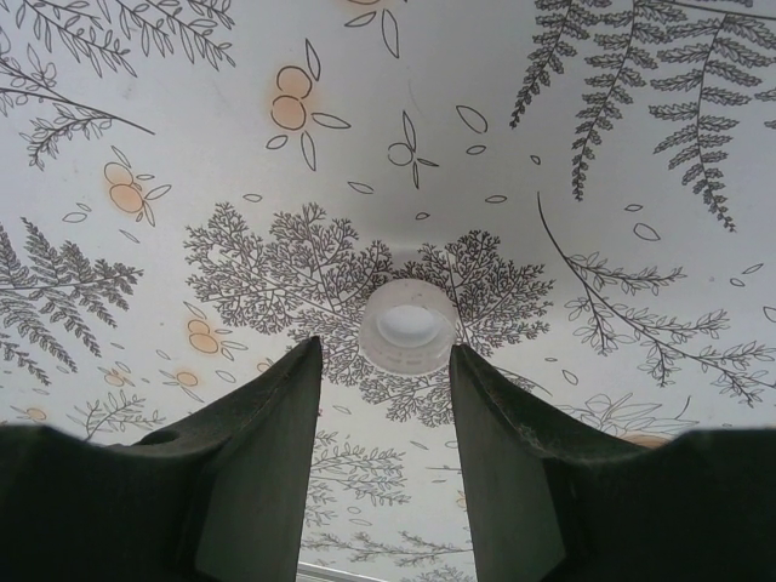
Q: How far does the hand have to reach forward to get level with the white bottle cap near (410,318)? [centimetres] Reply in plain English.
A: In the pointing direction, the distance still to close between the jaws and the white bottle cap near (410,318) is 1.1 cm.
